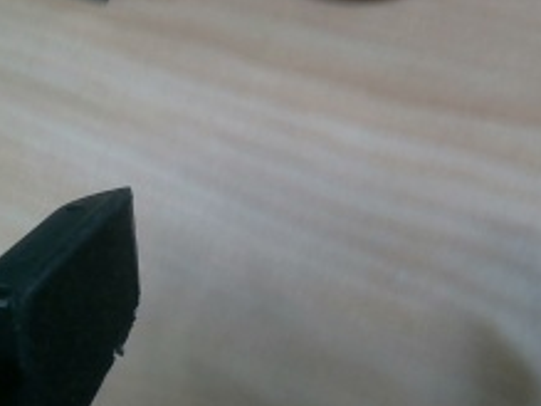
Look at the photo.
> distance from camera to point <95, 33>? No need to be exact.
17 cm
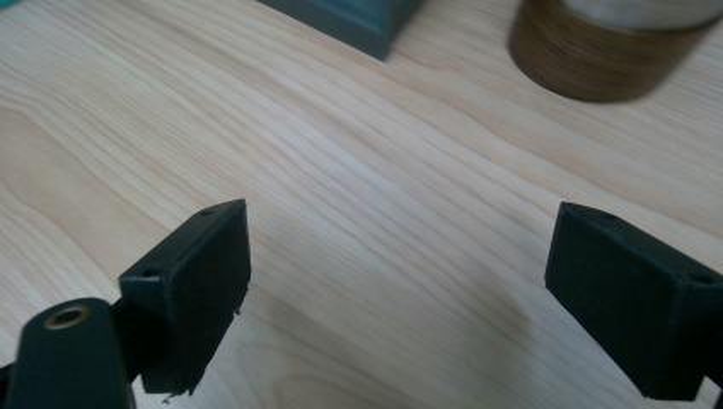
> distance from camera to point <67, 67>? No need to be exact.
16 cm
